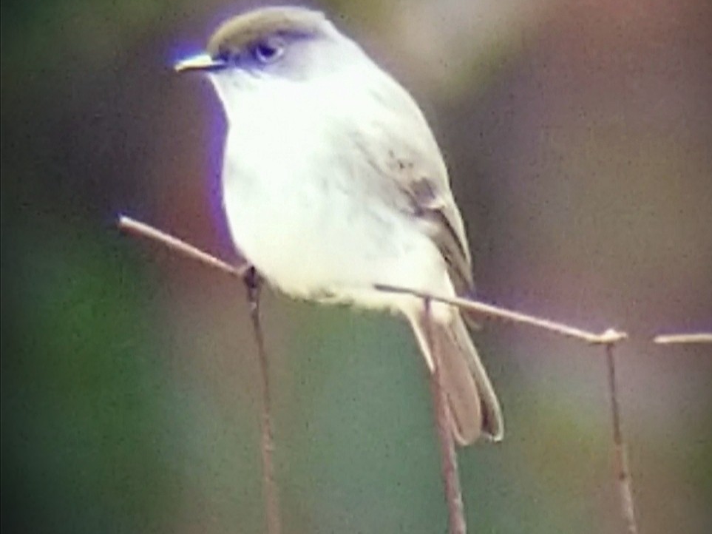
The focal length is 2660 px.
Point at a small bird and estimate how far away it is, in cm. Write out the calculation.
Pixel: (342, 187)
Endpoints: (234, 16), (499, 438)
Span in pixels = √((499 − 234)² + (438 − 16)²) = 498 px
True span ≈ 13.8 cm
Depth = focal length × true span / span in pixels = 2660 × 13.8 / 498 = 73.7 cm
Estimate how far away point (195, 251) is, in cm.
75.8
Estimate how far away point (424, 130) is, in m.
0.74
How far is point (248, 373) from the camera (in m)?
0.76
